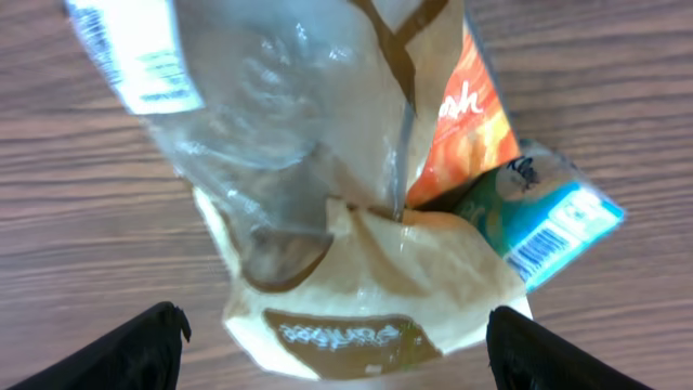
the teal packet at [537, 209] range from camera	5.2 inches
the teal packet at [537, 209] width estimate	1.7 inches
